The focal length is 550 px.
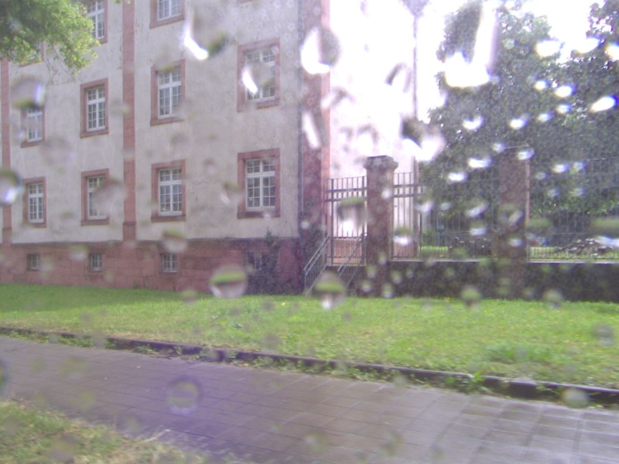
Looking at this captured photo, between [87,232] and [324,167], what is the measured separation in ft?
34.0

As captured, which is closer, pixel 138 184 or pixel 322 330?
pixel 322 330

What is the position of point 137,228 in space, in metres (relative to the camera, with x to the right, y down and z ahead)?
(-6.30, -0.12, 19.78)

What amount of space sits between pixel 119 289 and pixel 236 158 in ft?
18.5

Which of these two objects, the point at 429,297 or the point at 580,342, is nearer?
the point at 580,342

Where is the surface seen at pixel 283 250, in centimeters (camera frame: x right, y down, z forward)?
(-81, 56, 1688)

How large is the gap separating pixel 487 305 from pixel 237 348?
6496mm

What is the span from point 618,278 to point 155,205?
14196mm

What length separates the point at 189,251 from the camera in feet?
61.0

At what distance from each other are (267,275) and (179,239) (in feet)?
12.6

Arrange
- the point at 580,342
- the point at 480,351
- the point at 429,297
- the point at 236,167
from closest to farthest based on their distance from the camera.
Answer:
1. the point at 480,351
2. the point at 580,342
3. the point at 429,297
4. the point at 236,167

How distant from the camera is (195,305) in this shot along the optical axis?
12.0 meters

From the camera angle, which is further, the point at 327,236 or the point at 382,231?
the point at 327,236

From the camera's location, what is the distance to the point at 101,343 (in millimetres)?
7966

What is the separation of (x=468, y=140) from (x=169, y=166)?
59.7ft

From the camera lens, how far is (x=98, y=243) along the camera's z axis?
20735 millimetres

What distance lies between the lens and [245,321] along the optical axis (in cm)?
933

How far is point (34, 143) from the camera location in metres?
22.7

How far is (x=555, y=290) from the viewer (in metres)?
13.4

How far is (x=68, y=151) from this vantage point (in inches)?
854

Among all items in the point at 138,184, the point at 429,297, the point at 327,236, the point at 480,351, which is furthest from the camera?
the point at 138,184

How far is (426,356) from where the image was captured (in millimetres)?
6357

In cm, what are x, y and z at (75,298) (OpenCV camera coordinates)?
(-597, 163, 1362)
